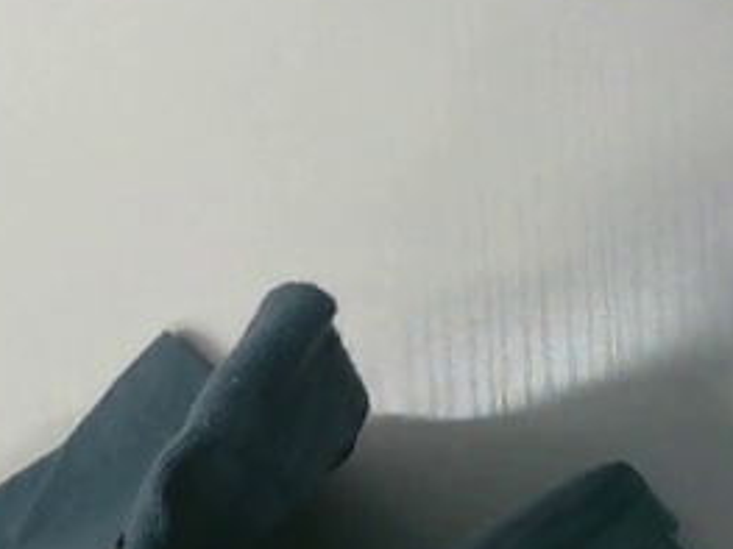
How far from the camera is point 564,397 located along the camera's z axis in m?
0.241

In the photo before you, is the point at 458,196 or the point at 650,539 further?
the point at 458,196

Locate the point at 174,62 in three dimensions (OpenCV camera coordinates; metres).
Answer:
(-0.053, -0.057, 0.305)

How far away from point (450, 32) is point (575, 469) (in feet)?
0.330

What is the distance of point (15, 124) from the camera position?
0.343m

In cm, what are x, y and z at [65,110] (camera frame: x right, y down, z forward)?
(-9.1, -5.0, 32.9)

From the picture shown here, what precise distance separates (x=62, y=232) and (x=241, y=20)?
0.286 feet

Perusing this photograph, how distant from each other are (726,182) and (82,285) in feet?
0.601

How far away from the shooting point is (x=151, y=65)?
0.310m

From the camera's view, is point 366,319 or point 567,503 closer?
point 567,503

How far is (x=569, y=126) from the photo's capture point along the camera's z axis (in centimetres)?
24.3

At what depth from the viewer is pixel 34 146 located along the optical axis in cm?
33.8

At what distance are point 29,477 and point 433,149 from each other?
0.526 ft

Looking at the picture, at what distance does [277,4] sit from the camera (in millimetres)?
286

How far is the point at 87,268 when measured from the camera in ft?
1.060

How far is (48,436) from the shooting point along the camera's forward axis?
332 mm

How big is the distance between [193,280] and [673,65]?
13.2 cm

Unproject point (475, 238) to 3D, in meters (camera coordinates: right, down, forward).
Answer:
(0.023, -0.007, 0.254)

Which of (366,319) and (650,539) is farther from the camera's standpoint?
(366,319)

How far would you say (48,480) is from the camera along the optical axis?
0.317m
